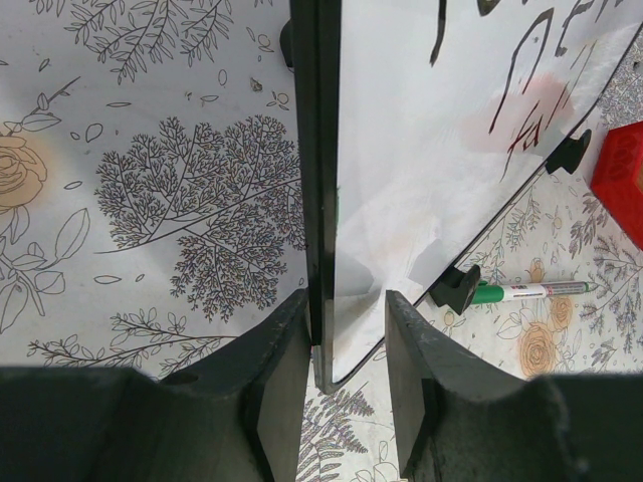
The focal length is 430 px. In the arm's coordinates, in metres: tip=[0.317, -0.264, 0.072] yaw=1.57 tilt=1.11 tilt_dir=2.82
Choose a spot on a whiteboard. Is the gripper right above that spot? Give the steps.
Whiteboard: at (471, 85)
Where the gripper would land: (347, 299)
Offset right in the image ≈ -0.001 m
Offset up in the image ≈ 0.052 m
Image right, in the arm's axes = (cos(yaw), sin(yaw)) = (cos(1.57), sin(1.57)) = (0.001, 1.000)
Image up, in the arm's axes = (-sin(yaw), cos(yaw)) = (-1.000, 0.001)
Move = offset right * image right + offset up * image up = -0.001 * (0.001, 1.000) + 0.052 * (-1.000, 0.001) = (-0.052, -0.001) m
Goal = tip + move = (0.317, -0.264) + (-0.052, -0.001) = (0.265, -0.265) m
Distance to move = sqrt((-0.052)^2 + (-0.001)^2) = 0.052 m
Lined up (within 0.02 m)? 0.052 >= 0.02, so no
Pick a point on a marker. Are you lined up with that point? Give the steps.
Marker: at (491, 293)
Where the gripper would land: (347, 299)
Offset right in the image ≈ 0.133 m
Offset up in the image ≈ 0.006 m
Image right, in the arm's axes = (cos(yaw), sin(yaw)) = (cos(1.57), sin(1.57)) = (0.001, 1.000)
Image up, in the arm's axes = (-sin(yaw), cos(yaw)) = (-1.000, 0.001)
Move = offset right * image right + offset up * image up = 0.133 * (0.001, 1.000) + 0.006 * (-1.000, 0.001) = (-0.006, 0.133) m
Goal = tip + move = (0.317, -0.264) + (-0.006, 0.133) = (0.311, -0.131) m
Distance to move = sqrt((-0.006)^2 + 0.133^2) = 0.133 m
Lined up (within 0.02 m)? 0.133 >= 0.02, so no
